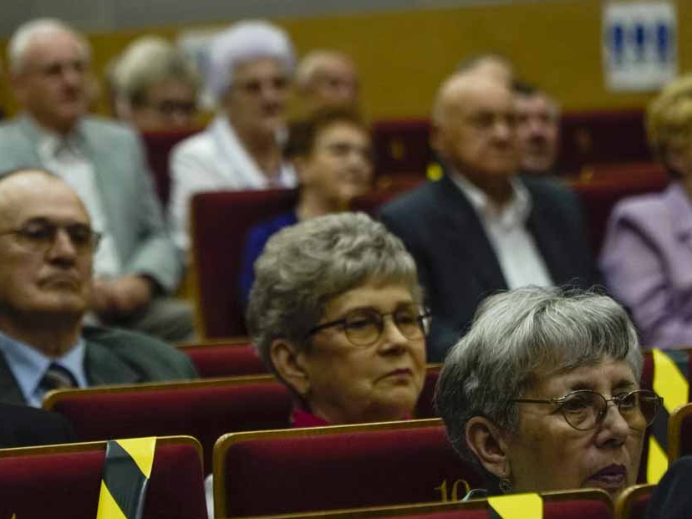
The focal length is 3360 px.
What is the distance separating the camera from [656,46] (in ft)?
46.1

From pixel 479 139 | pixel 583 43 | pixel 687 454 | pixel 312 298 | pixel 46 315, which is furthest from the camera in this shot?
pixel 583 43

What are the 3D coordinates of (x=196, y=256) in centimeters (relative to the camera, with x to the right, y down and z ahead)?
(-37, -1, 833)

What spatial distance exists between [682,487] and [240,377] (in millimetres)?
2490

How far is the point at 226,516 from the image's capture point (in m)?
4.13

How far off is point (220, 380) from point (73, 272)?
1.26 m

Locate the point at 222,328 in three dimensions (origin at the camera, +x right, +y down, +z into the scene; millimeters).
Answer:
(-305, 170, 8321)

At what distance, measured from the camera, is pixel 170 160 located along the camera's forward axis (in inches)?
431

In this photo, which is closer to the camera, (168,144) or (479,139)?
(479,139)

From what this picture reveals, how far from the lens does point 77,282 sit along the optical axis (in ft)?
21.3

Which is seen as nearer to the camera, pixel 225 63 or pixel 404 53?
pixel 225 63

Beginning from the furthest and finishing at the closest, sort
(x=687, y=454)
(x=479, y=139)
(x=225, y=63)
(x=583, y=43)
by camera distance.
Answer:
(x=583, y=43), (x=225, y=63), (x=479, y=139), (x=687, y=454)

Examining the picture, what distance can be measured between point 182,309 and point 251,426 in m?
3.62

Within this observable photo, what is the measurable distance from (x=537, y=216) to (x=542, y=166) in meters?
2.74

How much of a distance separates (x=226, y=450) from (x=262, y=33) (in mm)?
6401

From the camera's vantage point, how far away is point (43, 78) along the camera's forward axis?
31.5ft

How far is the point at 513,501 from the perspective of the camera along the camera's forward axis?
3.40 metres

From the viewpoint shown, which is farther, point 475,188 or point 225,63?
point 225,63

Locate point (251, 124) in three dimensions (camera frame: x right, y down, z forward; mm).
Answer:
(-285, -404, 10094)

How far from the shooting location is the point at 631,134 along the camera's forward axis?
12361 mm

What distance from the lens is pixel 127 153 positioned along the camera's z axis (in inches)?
381

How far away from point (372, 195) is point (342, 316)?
9.77 ft

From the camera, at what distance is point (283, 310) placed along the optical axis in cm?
542
